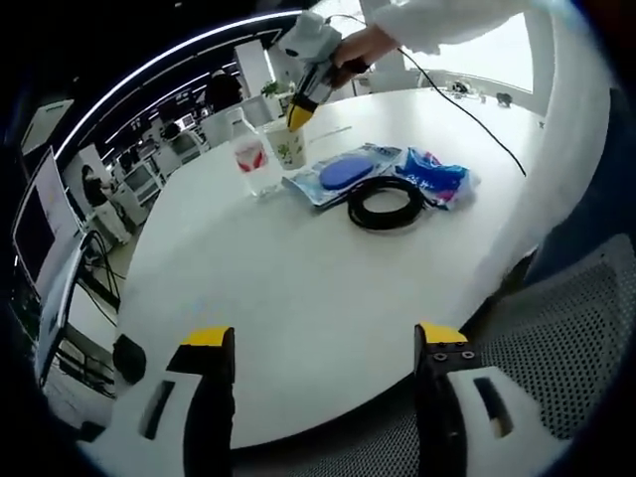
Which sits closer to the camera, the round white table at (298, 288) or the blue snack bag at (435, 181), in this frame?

round white table

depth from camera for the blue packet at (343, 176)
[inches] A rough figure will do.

14

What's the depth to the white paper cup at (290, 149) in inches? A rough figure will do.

14

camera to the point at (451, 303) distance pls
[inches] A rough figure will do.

7

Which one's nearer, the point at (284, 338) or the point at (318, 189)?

point at (284, 338)

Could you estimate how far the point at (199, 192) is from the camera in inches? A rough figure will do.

20

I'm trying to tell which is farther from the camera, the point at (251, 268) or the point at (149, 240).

point at (149, 240)

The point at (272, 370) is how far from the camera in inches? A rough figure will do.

6

